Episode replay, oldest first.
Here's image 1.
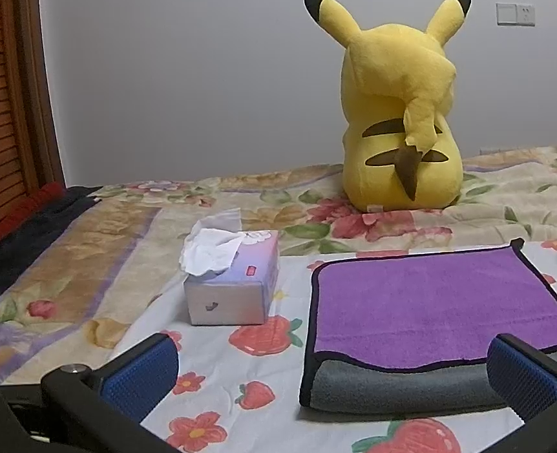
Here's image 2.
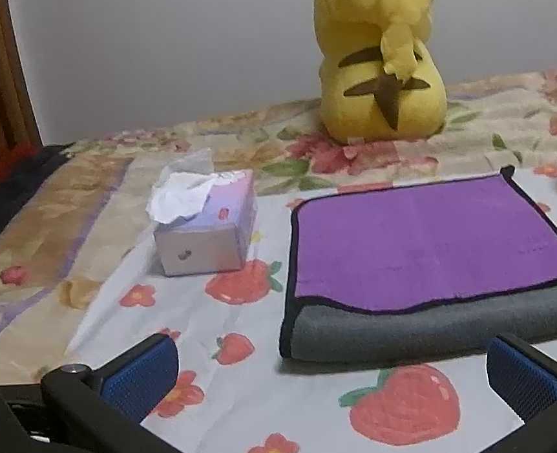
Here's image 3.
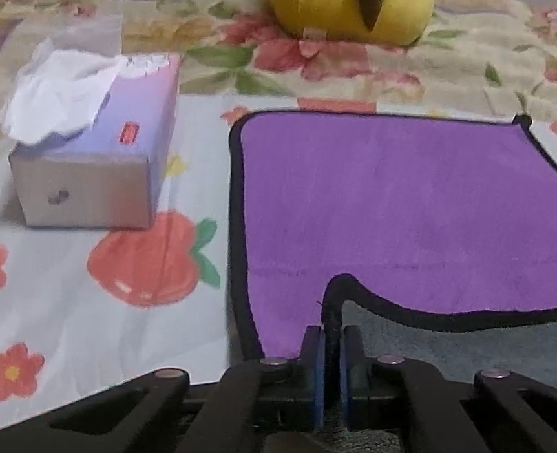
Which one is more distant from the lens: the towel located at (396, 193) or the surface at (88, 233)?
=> the towel located at (396, 193)
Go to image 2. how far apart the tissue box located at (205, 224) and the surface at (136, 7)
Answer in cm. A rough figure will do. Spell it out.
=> one hundred fifty-four centimetres
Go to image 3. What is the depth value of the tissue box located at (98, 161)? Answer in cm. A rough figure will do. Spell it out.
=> twenty-six centimetres
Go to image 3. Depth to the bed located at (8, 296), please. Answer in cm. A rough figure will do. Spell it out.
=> twenty-four centimetres
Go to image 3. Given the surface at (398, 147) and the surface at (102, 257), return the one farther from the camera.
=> the surface at (398, 147)
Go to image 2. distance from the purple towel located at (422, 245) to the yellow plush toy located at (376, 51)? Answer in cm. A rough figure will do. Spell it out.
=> forty-five centimetres
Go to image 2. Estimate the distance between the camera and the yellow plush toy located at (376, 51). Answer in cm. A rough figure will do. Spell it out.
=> seventy-nine centimetres
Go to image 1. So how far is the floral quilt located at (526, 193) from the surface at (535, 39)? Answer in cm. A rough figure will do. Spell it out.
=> one hundred sixteen centimetres
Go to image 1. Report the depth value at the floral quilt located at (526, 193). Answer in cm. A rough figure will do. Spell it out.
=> ninety-one centimetres
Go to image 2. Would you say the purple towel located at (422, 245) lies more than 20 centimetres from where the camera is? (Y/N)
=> Y
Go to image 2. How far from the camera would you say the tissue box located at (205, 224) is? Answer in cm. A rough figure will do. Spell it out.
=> forty-nine centimetres
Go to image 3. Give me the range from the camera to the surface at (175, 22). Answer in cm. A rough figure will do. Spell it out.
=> sixty-six centimetres
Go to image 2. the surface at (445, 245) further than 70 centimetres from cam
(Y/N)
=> N
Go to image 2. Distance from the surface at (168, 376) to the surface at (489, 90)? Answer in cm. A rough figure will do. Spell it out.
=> one hundred nine centimetres
